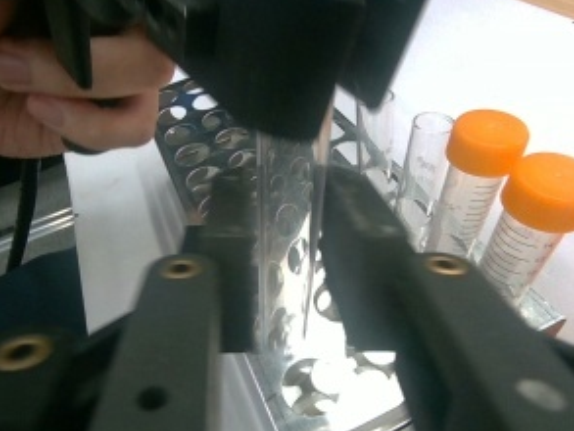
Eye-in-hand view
I want the one farther from the camera, pixel (x=353, y=408) or pixel (x=122, y=196).
pixel (x=122, y=196)
Give me the range from the camera to pixel (x=57, y=287).
approximately 30.2 centimetres
What's the z-distance of pixel (x=28, y=277) from the camera?
approximately 31.3 centimetres
Out of pixel (x=567, y=214) and pixel (x=100, y=267), which is closer in?
pixel (x=567, y=214)
Is pixel (x=224, y=204) more distant from the camera than 20 centimetres? Return a boolean.
false
how far is pixel (x=28, y=277) from pixel (x=100, y=267) in real life
approximately 8.7 centimetres
